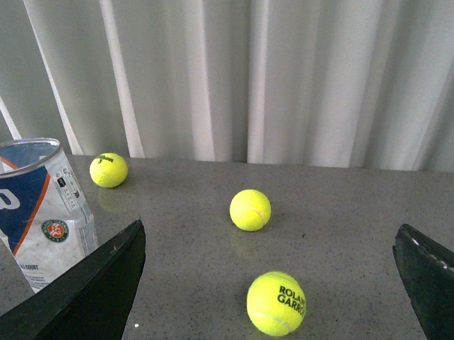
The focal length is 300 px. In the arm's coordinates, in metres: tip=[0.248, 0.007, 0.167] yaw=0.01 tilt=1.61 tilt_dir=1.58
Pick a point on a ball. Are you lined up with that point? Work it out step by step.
Ball: pixel (276, 303)
Spot straight below the gripper: below the picture
Offset right in the picture ≈ 0.024 m
Offset up in the picture ≈ 0.129 m
Picture right, in the arm's axes = (cos(yaw), sin(yaw)) = (cos(0.01), sin(0.01)) = (1.000, 0.010)
Picture up, in the arm's axes = (-sin(yaw), cos(yaw)) = (-0.010, 1.000)
Move = offset right * picture right + offset up * picture up = 0.024 * (1.000, 0.010) + 0.129 * (-0.010, 1.000) = (0.023, 0.129) m
Goal = tip + move = (0.248, 0.007) + (0.023, 0.129) = (0.271, 0.136) m
Distance to move = sqrt(0.023^2 + 0.129^2) = 0.131 m
Lined up (within 0.02 m)? 0.131 >= 0.02, so no
